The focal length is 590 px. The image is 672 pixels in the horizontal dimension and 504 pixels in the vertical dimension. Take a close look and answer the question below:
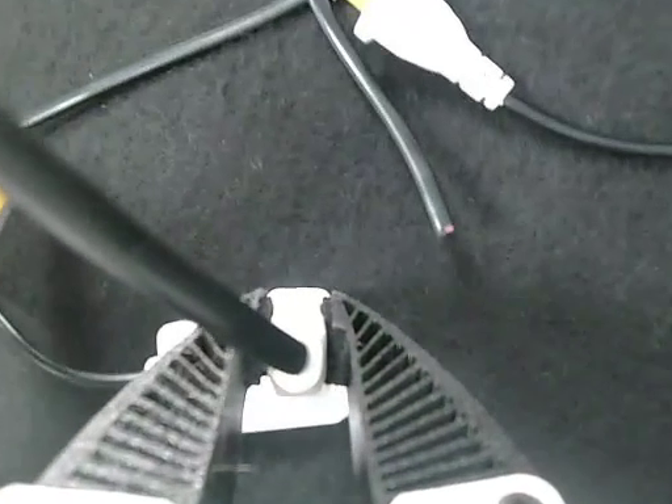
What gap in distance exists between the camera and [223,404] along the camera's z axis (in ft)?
0.319

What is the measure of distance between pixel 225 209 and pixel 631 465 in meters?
0.121

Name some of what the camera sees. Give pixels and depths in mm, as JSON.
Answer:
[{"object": "white plug", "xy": [295, 382], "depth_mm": 118}, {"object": "loose two-prong plug", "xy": [424, 21], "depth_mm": 144}]

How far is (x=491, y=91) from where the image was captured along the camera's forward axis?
0.470 feet

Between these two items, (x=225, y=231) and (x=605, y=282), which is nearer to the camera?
(x=605, y=282)

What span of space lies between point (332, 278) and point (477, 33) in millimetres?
74

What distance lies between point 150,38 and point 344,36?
0.202ft

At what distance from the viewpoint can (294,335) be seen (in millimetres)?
118

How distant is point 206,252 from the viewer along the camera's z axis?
0.170 metres

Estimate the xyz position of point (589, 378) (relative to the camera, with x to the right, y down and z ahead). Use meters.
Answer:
(0.060, 0.030, 0.142)

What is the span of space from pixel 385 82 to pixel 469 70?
0.024m

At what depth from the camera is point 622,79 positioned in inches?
5.59

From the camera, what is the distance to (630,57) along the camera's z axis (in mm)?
142

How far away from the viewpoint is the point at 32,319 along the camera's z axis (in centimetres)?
18.7

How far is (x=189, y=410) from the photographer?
0.310ft

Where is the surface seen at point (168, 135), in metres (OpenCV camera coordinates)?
(-0.049, -0.034, 0.175)

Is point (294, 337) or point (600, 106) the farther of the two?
point (600, 106)

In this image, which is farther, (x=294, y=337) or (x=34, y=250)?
(x=34, y=250)
